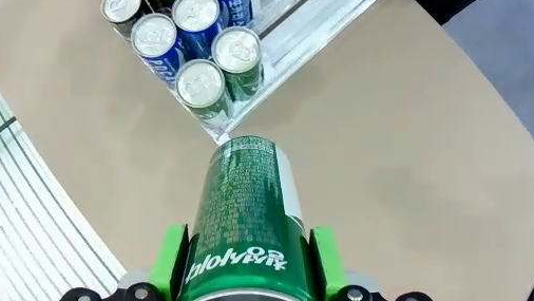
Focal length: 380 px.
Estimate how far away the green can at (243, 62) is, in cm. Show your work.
Actual size ≈ 4.4 cm
Opposite edges: (219, 65), (261, 61)
Size in pixels = √((261 − 219)² + (65 − 61)²) = 42 px
Depth = focal length × actual size / size in pixels = 380 × 4.4 / 42 = 39.8 cm
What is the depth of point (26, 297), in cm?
64.0
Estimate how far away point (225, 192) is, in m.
0.150
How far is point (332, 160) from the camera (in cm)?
50.8
